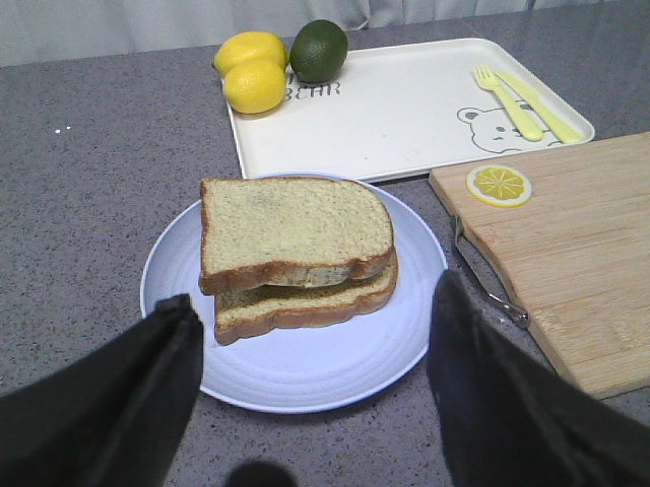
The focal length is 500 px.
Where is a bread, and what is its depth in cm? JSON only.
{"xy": [303, 232], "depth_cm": 35.6}
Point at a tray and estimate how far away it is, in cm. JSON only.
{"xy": [404, 111], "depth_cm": 58.5}
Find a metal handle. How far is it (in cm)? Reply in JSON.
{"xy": [515, 311], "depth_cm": 36.6}
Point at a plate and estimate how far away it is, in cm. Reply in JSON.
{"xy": [295, 370], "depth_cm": 33.8}
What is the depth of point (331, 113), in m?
0.581
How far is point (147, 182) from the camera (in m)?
0.493
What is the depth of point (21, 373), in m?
0.341
